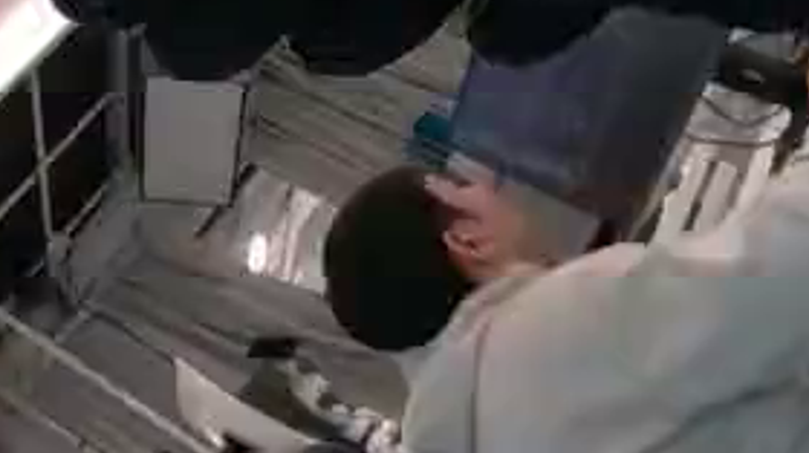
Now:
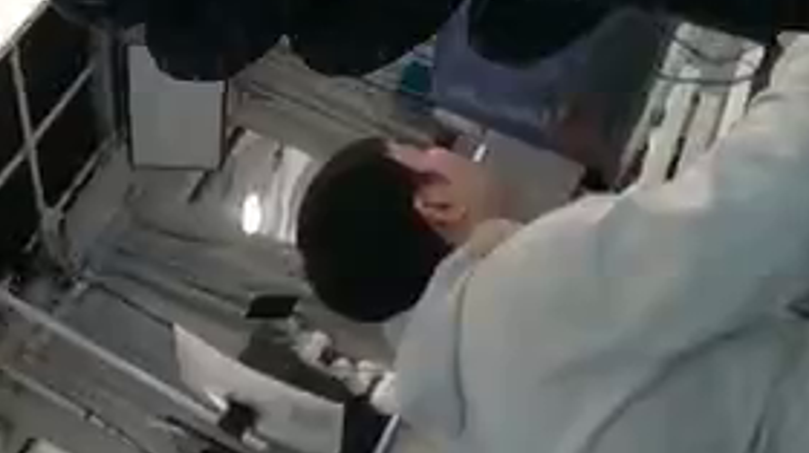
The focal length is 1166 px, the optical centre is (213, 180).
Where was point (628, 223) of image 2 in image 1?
[656, 272]
